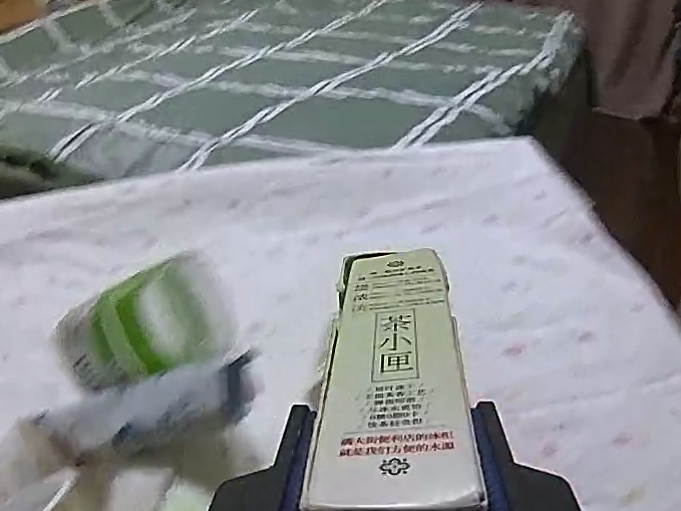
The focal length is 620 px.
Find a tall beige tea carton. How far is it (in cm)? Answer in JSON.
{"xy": [395, 379], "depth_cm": 12.9}
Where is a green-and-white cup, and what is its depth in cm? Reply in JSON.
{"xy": [149, 324], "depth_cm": 24.3}
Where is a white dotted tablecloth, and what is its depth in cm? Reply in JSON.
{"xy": [149, 239], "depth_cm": 45.6}
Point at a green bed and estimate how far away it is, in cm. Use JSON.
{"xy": [240, 88], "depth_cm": 135.7}
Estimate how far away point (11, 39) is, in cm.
176.3
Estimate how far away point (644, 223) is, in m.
2.072
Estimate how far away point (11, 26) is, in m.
1.867
